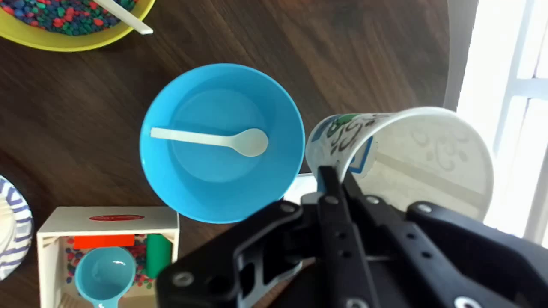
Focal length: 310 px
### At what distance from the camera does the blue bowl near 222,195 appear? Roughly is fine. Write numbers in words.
Thirty-nine centimetres

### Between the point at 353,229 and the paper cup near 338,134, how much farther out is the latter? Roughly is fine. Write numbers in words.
Nine centimetres

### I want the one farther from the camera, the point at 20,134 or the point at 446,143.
The point at 20,134

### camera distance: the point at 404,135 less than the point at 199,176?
Yes

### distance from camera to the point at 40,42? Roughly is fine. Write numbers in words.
Twenty-seven centimetres

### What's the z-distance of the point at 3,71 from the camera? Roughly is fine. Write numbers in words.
Thirty-one centimetres

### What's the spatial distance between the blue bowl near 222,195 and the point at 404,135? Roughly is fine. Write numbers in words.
Twenty-four centimetres

